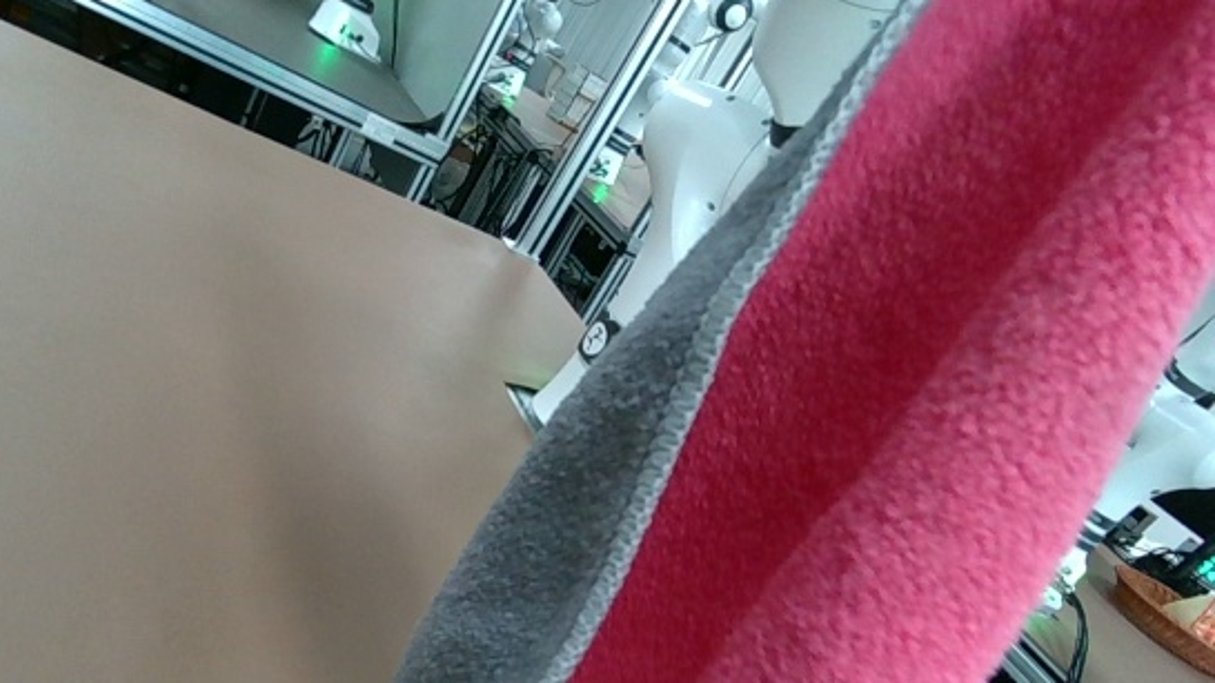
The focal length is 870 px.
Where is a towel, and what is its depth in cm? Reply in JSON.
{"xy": [797, 512], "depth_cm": 15.9}
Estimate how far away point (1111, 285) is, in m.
0.133
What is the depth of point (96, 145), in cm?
101.1
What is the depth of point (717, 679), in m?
0.158
